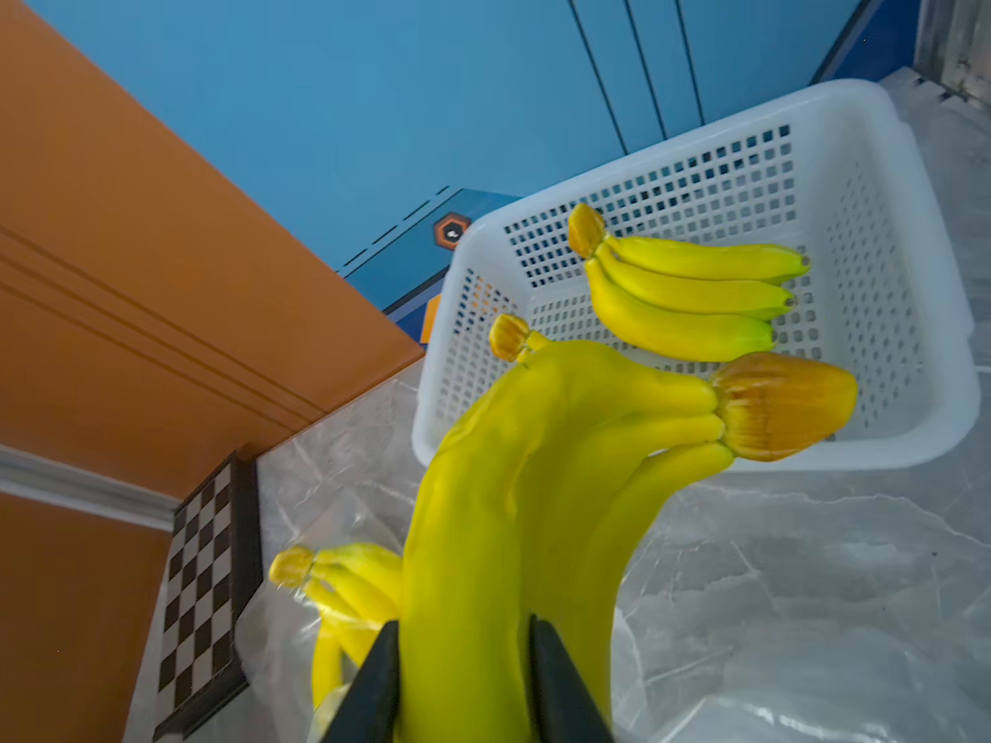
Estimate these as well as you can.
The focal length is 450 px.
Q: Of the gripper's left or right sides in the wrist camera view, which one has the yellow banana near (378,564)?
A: left
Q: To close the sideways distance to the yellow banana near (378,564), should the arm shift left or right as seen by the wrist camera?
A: left
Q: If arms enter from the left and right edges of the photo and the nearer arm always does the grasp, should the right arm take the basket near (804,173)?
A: yes
